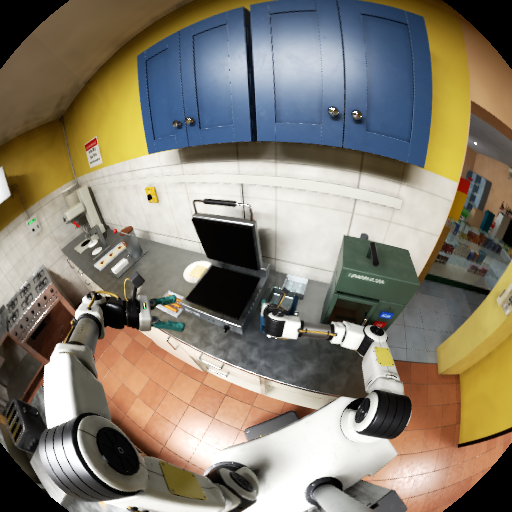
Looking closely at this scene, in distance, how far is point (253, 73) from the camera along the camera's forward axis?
0.469 m

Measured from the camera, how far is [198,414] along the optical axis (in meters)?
1.187

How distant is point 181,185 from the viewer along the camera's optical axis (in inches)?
44.44

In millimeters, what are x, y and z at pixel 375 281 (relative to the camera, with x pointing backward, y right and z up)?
(-574, 418, -89)

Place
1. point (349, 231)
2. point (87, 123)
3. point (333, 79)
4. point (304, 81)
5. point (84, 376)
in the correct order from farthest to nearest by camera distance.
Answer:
1. point (87, 123)
2. point (349, 231)
3. point (304, 81)
4. point (333, 79)
5. point (84, 376)

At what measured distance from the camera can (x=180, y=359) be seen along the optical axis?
1.520 metres

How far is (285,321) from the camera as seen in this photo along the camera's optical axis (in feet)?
1.694

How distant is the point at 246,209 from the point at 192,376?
1554mm

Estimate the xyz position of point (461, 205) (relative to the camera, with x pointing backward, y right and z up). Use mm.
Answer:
(-1421, 2771, 681)

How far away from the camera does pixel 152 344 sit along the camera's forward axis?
172.0 cm

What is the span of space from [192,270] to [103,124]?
1.571 metres

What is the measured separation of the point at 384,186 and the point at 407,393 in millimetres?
1909

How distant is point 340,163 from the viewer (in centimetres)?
71.8

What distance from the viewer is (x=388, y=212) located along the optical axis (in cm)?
74.6

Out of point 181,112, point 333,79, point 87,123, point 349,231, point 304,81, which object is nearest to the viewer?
point 333,79

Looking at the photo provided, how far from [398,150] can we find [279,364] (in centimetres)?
97.1

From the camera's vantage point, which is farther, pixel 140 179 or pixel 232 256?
pixel 140 179

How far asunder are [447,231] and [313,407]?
8.019ft

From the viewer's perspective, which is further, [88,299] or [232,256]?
[232,256]

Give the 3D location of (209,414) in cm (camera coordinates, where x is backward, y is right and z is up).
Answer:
(-119.5, -39.5, -134.7)

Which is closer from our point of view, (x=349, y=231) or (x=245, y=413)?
(x=349, y=231)

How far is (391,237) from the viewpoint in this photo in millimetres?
807

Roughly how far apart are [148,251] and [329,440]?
5.754 feet
